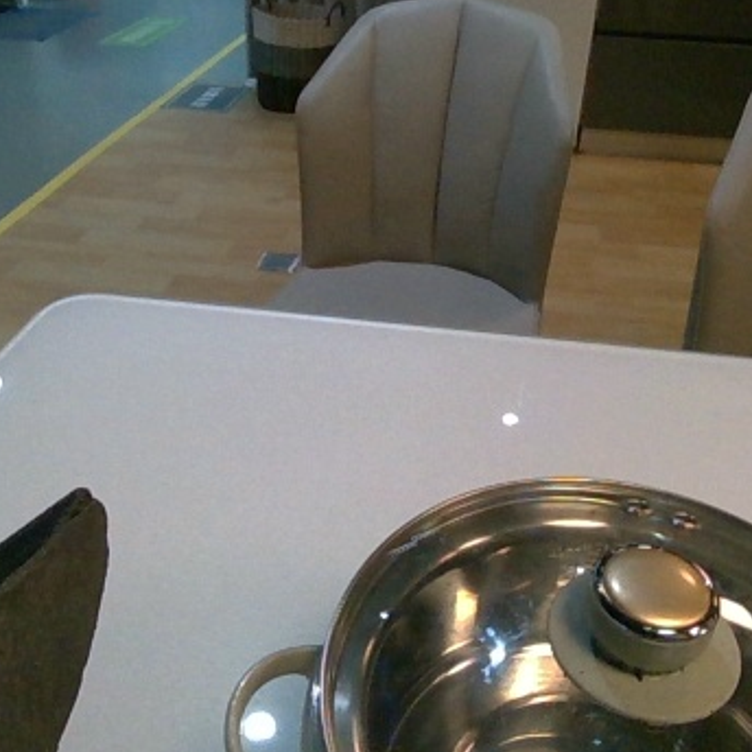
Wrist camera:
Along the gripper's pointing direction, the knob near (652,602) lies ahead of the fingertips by 14.0 cm.
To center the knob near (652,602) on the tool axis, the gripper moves 8.5 cm to the right and 16.0 cm down.
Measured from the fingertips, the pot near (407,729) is 32.4 cm away.
